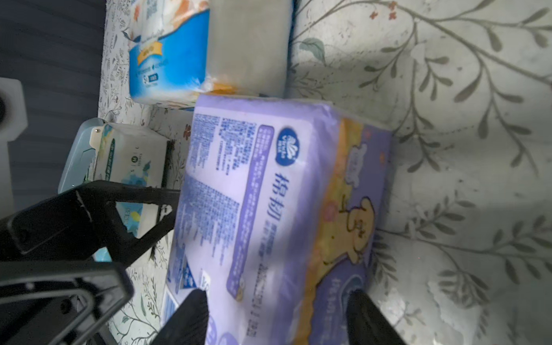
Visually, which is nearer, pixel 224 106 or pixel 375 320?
pixel 375 320

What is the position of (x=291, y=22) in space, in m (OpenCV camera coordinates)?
(0.010, -0.095, 0.174)

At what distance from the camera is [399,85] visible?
0.402 ft

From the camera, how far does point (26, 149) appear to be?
580 mm

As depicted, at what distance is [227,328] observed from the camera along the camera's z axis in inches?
4.29

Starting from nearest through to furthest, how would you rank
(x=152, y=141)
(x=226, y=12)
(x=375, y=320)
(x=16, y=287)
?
(x=375, y=320) < (x=16, y=287) < (x=226, y=12) < (x=152, y=141)

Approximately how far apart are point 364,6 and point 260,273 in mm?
134

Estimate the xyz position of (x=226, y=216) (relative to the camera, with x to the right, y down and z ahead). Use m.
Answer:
(-0.021, 0.017, 0.115)

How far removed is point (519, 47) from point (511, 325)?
92mm

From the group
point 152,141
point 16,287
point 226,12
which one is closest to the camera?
point 16,287

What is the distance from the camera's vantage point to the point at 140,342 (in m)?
0.341

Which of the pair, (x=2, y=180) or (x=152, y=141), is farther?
(x=152, y=141)

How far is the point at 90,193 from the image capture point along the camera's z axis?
0.182 meters

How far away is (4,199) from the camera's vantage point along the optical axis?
15.4 centimetres

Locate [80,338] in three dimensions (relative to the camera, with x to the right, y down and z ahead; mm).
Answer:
(-75, 59, 107)

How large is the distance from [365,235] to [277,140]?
0.178ft

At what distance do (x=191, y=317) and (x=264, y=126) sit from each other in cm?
6.4

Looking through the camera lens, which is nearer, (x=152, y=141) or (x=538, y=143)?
(x=538, y=143)

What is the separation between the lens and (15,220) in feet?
0.469

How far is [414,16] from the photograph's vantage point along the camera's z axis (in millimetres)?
118

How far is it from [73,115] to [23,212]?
2.033ft

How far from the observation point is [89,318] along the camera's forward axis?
10.5cm

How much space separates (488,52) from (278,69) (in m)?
0.106
